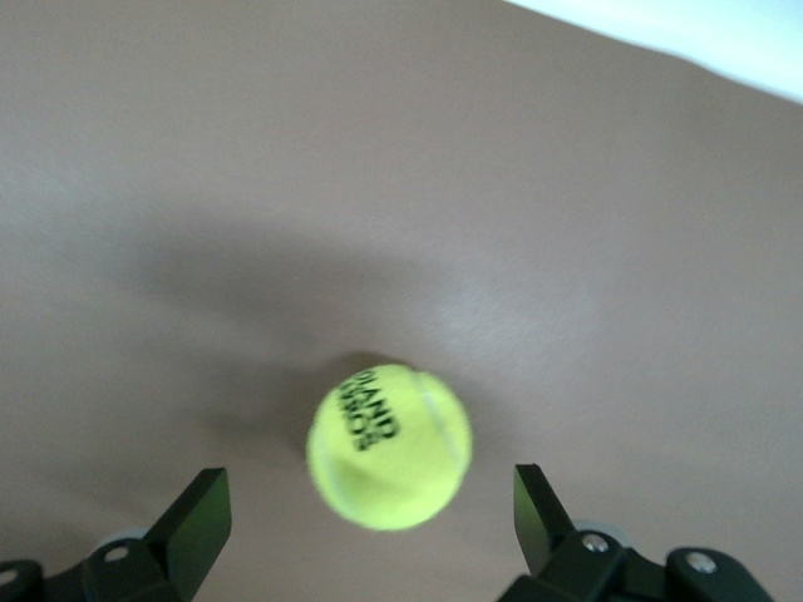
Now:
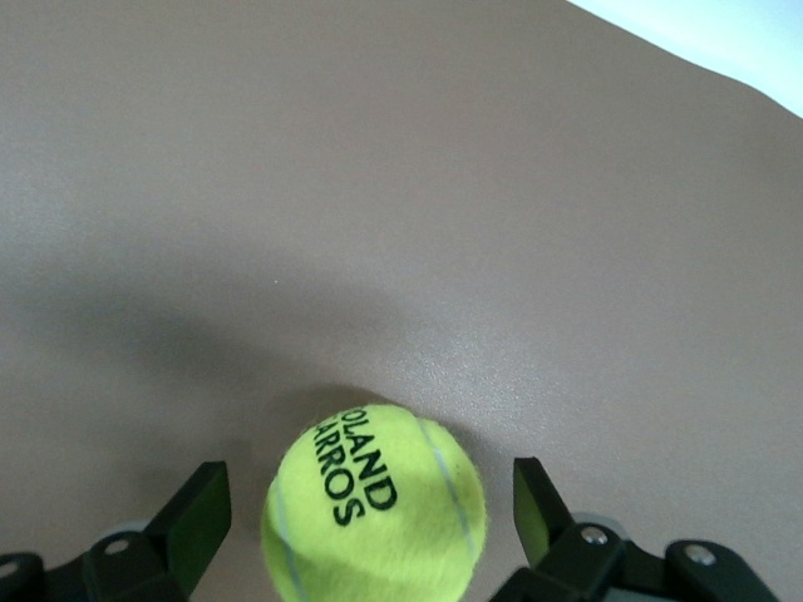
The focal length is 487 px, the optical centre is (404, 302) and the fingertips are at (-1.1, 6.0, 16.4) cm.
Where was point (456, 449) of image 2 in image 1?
[444, 391]
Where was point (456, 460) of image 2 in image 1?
[441, 400]
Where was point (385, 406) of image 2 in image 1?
[389, 366]
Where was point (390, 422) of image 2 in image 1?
[393, 377]
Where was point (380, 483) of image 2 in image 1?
[387, 420]
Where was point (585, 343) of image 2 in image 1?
[553, 292]
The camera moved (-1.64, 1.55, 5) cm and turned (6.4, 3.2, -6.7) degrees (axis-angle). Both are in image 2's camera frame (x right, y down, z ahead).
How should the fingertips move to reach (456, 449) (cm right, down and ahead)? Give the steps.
In image 1: (444, 391)
Lens distortion: small
Without the rotation = (444, 391) rotated by (-6.4, -3.2, 6.7) degrees = (403, 451)
Shift in x = 403 - 456 = -53 px
Pixels from centre = 403 - 404 = -1 px
Depth = (focal length · move right - pixels from centre · move ahead) / shift = (487 · (-1.64) - (-1) · 5) / (-53) = (-798.68 - (-5)) / (-53) = -793.68 / (-53) = 15.0 cm
Right of the camera = (x - centre x) · depth / focal length = (456 - 404) · 15.0 / 487 = 1.6 cm
Down from the camera = (y - centre y) · depth / focal length = (449 - 302) · 15.0 / 487 = 4.5 cm
Offset = (right, down, depth) - fingertips = (1.6, 4.5, 15.0) - (-1.1, 6.0, 16.4) = (2.7, -1.5, -1.4) cm
Between the fingers? maybe
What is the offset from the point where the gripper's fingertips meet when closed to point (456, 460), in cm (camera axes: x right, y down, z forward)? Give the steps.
In image 1: (441, 400)
Lens distortion: small
Without the rotation = (441, 400) rotated by (-6.4, -3.2, 6.7) degrees = (399, 460)
Shift in x = 399 - 456 = -57 px
Pixels from centre = 399 - 404 = -5 px
Depth = (focal length · move right - pixels from centre · move ahead) / shift = (487 · (-1.64) - (-5) · 5) / (-57) = (-798.68 - (-25)) / (-57) = -773.68 / (-57) = 13.6 cm
Right of the camera = (x - centre x) · depth / focal length = (456 - 404) · 13.6 / 487 = 1.5 cm
Down from the camera = (y - centre y) · depth / focal length = (460 - 302) · 13.6 / 487 = 4.4 cm
Offset = (right, down, depth) - fingertips = (1.5, 4.4, 13.6) - (-1.1, 6.0, 16.4) = (2.6, -1.6, -2.8) cm
Between the fingers? no
